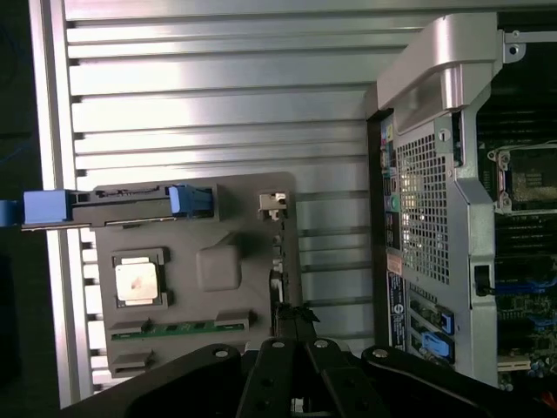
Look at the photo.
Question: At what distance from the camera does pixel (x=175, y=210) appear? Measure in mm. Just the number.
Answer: 212

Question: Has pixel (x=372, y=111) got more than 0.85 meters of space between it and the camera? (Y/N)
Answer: N

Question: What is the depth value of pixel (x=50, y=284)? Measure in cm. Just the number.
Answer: 37.5

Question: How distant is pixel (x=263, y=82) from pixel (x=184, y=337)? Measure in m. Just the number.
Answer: 0.291

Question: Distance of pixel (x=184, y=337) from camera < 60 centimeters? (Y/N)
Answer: Y

